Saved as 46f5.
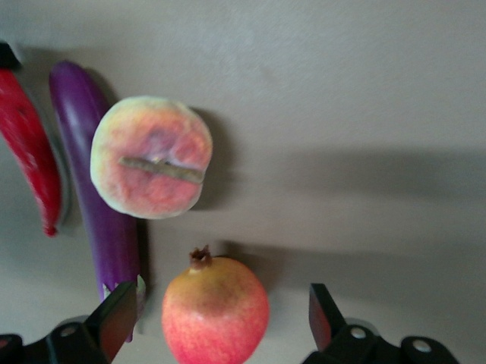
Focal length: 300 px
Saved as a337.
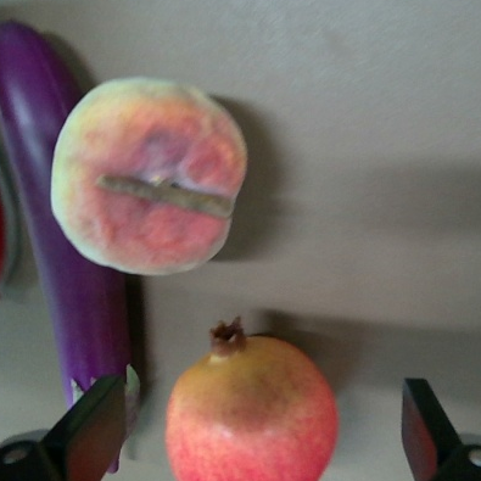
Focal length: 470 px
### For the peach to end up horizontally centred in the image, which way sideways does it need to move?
right

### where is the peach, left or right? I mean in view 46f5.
left

